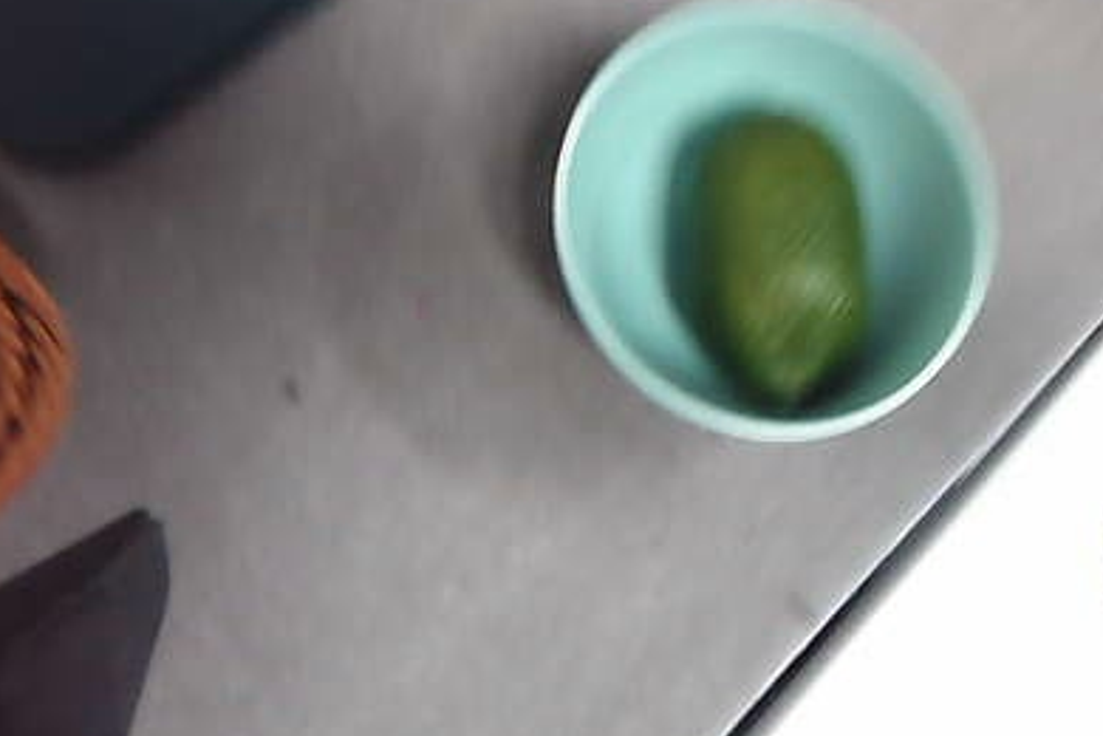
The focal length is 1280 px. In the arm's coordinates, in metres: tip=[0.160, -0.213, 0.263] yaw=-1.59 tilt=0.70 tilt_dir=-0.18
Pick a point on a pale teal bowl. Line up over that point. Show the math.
Pale teal bowl: pixel (733, 52)
Where the gripper would land: (541, 624)
Offset right in the image: about 0.051 m
Offset up in the image: about 0.156 m
Image right, in the arm's axes = (cos(yaw), sin(yaw)) = (cos(-1.59), sin(-1.59)) = (-0.019, -1.000)
Image up, in the arm's axes = (-sin(yaw), cos(yaw)) = (1.000, -0.019)
Move = offset right * image right + offset up * image up = 0.051 * (-0.019, -1.000) + 0.156 * (1.000, -0.019) = (0.155, -0.054) m
Goal = tip + move = (0.160, -0.213) + (0.155, -0.054) = (0.315, -0.267) m
Length of the move = sqrt(0.155^2 + (-0.054)^2) = 0.164 m
Lined up before the move (within 0.02 m)? 0.164 >= 0.02, so no
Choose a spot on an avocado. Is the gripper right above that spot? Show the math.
Avocado: pixel (784, 292)
Where the gripper would land: (541, 624)
Offset right in the image: about 0.061 m
Offset up in the image: about 0.081 m
Image right, in the arm's axes = (cos(yaw), sin(yaw)) = (cos(-1.59), sin(-1.59)) = (-0.019, -1.000)
Image up, in the arm's axes = (-sin(yaw), cos(yaw)) = (1.000, -0.019)
Move = offset right * image right + offset up * image up = 0.061 * (-0.019, -1.000) + 0.081 * (1.000, -0.019) = (0.080, -0.063) m
Goal = tip + move = (0.160, -0.213) + (0.080, -0.063) = (0.240, -0.276) m
Length of the move = sqrt(0.080^2 + (-0.063)^2) = 0.102 m
Lined up (within 0.02 m)? 0.102 >= 0.02, so no
